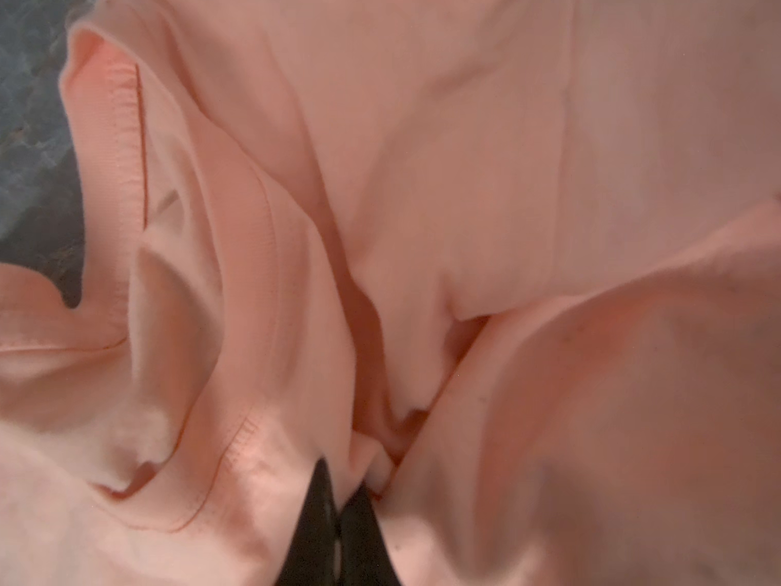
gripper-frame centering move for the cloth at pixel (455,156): 3.5 centimetres right; 7.2 centimetres up
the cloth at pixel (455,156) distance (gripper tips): 9.0 centimetres
